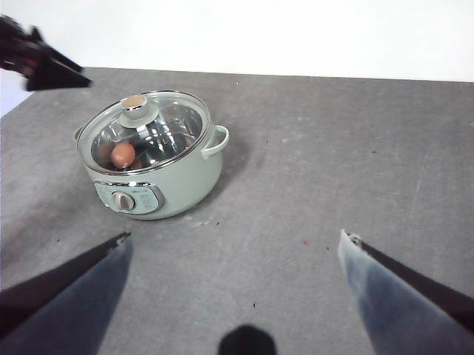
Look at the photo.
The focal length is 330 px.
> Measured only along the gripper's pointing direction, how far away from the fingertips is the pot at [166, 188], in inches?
Still 15.3 inches.
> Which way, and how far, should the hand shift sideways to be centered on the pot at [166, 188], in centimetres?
Something like 12.5 centimetres left.
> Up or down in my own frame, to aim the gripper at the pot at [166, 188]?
Shift down.
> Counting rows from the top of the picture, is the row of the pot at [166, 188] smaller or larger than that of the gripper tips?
The row number is smaller for the pot at [166, 188].
